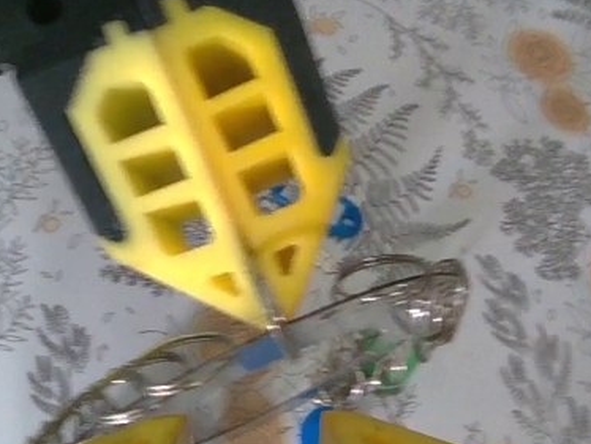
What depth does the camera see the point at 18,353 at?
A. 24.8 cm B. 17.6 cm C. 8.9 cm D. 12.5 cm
A
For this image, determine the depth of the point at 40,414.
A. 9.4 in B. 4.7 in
A
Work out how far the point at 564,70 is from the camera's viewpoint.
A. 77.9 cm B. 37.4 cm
B
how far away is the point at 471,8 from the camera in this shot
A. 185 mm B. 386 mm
B
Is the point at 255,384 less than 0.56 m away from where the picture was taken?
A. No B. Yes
B
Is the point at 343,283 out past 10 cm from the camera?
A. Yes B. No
A
